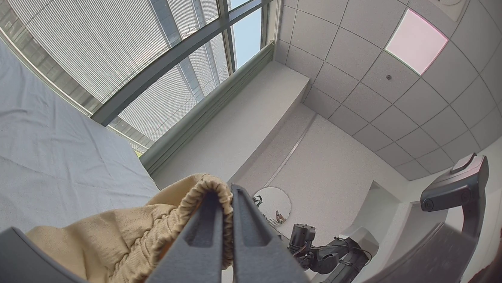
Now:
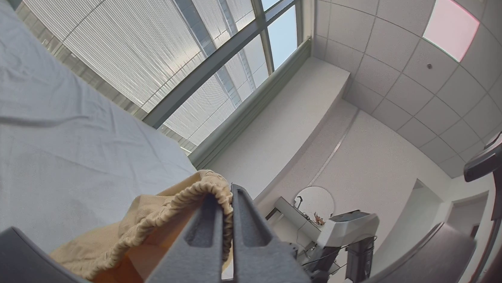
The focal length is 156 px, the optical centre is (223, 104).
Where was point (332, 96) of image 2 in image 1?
[290, 100]
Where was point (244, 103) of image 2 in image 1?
[202, 101]
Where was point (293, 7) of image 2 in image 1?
[260, 10]
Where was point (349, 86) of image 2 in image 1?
[307, 91]
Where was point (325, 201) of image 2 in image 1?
[282, 201]
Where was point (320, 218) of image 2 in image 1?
[282, 216]
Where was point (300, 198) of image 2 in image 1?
[259, 198]
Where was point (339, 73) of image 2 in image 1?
[298, 78]
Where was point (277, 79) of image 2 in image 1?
[237, 79]
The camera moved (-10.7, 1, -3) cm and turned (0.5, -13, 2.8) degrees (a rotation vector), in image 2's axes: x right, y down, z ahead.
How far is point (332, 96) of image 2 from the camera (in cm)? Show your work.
In image 1: (290, 100)
Lens distortion: too large to triangulate
Estimated depth ≈ 210.5 cm
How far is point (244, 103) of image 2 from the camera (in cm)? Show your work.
In image 1: (202, 101)
Lens distortion: small
Corrected for the turn = (202, 101) rotated by (-0.5, 13, -2.8) degrees = (237, 103)
Parallax in x = 237 - 244 = -7 px, too small to triangulate
Estimated depth ≈ 201.4 cm
